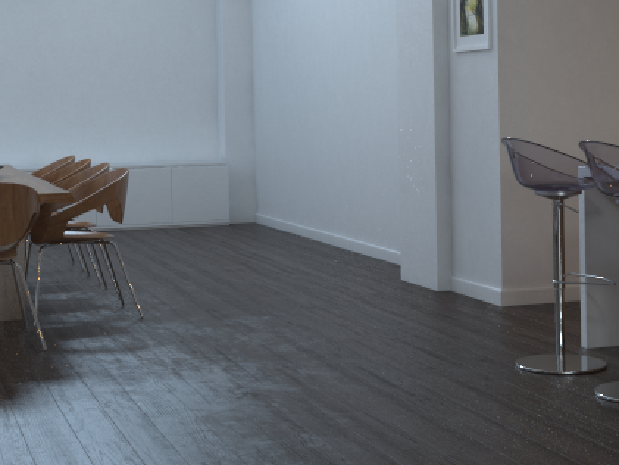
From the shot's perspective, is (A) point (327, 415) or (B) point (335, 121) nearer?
(A) point (327, 415)

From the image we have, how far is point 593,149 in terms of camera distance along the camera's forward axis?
5093 millimetres

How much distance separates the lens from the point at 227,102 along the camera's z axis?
42.6ft

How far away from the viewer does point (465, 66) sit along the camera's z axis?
7833mm

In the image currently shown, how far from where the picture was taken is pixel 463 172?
794cm

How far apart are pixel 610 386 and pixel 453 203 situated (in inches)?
114

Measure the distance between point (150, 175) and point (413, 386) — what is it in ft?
24.7

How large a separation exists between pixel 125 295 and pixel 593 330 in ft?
10.6

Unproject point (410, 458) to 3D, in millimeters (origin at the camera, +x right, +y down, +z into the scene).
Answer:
(336, 744, 4398)

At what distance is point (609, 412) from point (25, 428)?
2178 mm

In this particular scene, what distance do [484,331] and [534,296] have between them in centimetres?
97

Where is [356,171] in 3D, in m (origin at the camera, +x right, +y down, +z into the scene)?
(0.37, -0.49, 10.32)

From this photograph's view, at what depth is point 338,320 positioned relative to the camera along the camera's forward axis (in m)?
7.18

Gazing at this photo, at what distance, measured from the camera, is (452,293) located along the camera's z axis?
8.07 metres

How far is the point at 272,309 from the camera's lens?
7.58m

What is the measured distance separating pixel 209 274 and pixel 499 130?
265 cm

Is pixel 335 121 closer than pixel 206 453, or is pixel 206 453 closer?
pixel 206 453

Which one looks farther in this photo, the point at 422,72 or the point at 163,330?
the point at 422,72

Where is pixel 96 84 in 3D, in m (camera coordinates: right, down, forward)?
(-2.12, -1.47, 12.86)

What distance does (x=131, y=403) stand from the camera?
17.3 ft

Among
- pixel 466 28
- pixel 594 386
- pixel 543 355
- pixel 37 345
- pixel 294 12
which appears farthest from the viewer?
pixel 294 12

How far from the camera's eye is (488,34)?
24.5ft

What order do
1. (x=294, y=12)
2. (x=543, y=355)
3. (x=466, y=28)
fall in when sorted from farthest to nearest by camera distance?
(x=294, y=12) > (x=466, y=28) > (x=543, y=355)
